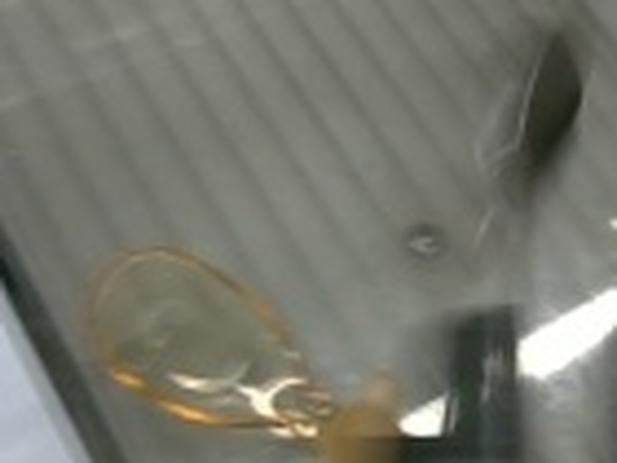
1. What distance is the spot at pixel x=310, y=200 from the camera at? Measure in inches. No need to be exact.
approx. 8 in
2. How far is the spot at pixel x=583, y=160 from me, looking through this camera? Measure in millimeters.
approx. 219 mm
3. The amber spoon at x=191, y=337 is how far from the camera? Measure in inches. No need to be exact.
approx. 8 in
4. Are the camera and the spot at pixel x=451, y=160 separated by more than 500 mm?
no
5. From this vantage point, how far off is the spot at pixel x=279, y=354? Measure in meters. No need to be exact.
approx. 0.20 m
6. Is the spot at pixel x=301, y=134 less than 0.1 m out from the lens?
no
